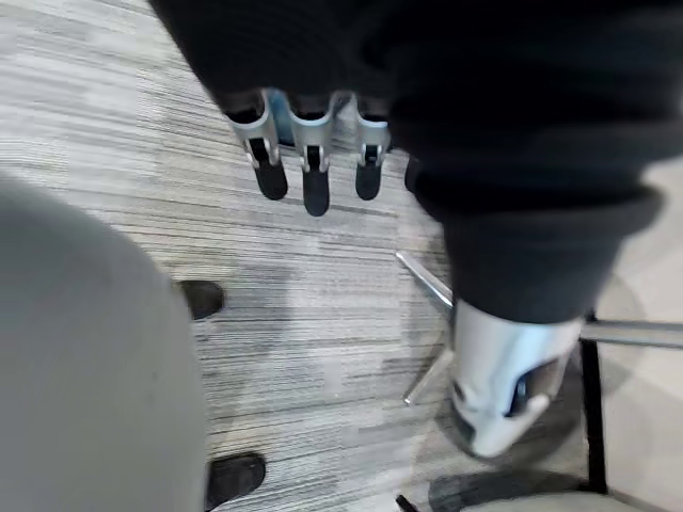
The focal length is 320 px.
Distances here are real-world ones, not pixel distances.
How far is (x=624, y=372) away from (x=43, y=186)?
120.5cm

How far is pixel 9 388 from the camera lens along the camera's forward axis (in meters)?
0.10

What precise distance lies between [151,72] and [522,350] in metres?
0.68

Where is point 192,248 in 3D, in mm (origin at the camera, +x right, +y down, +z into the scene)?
(-259, -28, 531)

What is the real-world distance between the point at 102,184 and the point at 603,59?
0.61m

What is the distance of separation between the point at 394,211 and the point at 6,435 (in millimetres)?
679

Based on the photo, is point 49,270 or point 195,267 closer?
point 49,270

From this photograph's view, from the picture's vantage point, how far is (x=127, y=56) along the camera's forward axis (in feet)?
1.71

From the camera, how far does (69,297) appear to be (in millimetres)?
136

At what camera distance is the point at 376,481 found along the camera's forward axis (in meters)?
0.63

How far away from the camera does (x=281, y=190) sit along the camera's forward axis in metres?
0.17

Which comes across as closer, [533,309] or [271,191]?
[533,309]

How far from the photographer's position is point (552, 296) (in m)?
0.06

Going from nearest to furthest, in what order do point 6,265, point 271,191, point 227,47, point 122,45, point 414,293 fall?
point 227,47 → point 6,265 → point 271,191 → point 122,45 → point 414,293

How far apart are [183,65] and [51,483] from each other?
2.111 feet

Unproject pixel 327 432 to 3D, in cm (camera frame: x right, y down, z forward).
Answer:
(-4.3, 31.1, 59.9)

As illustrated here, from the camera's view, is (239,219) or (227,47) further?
(239,219)

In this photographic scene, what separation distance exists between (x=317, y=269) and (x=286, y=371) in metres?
0.20

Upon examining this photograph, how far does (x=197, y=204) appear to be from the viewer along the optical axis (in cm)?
54.2

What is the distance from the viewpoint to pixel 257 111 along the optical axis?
115 millimetres

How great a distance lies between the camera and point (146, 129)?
522 millimetres

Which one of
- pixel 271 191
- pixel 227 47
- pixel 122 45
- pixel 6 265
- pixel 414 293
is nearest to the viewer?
pixel 227 47

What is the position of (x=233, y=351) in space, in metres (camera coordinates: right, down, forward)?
(-0.197, 0.145, 0.541)
